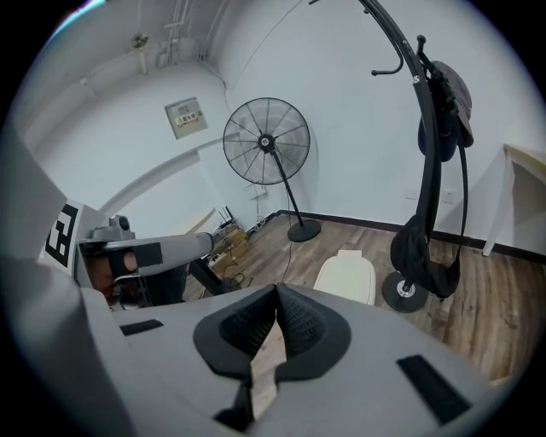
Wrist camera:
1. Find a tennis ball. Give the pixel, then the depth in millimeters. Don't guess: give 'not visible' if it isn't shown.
not visible
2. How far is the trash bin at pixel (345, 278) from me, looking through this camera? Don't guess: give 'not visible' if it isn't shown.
438 millimeters
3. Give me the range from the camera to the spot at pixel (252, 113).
963 millimeters
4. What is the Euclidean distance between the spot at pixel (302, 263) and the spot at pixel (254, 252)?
708 millimeters
